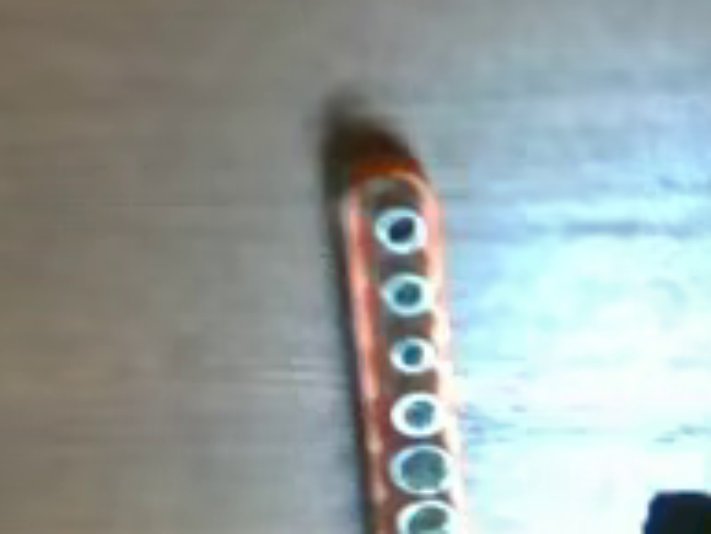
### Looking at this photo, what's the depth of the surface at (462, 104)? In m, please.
0.226

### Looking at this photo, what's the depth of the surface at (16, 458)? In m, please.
0.251

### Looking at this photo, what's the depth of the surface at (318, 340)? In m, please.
0.247

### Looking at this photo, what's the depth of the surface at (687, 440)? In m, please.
0.268

